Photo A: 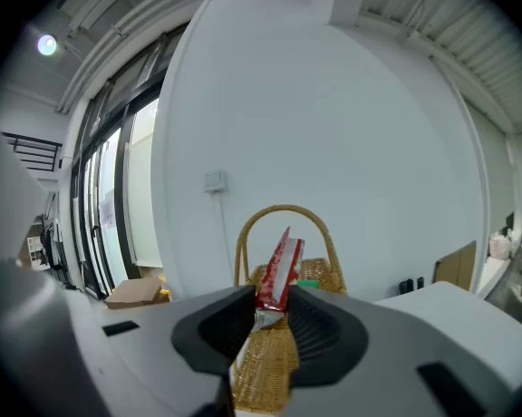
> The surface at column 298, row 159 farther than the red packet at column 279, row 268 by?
15.3 in
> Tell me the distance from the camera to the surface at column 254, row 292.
3.9 in
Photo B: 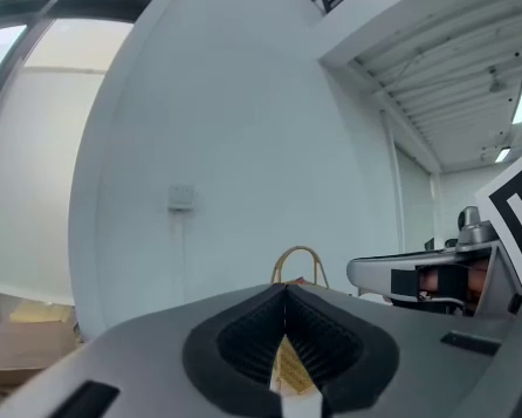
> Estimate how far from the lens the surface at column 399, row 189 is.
61.3 in
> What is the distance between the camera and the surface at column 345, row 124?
45.8 in
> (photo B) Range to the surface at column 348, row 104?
48.2 in
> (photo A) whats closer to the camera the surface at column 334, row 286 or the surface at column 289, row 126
The surface at column 334, row 286
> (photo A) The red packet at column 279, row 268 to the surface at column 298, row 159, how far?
18.7 in
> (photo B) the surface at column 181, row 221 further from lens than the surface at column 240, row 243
Nope
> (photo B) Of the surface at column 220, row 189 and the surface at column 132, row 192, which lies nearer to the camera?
The surface at column 132, row 192
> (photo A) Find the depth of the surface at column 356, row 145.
18.1 in
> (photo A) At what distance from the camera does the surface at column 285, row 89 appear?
20.2 in
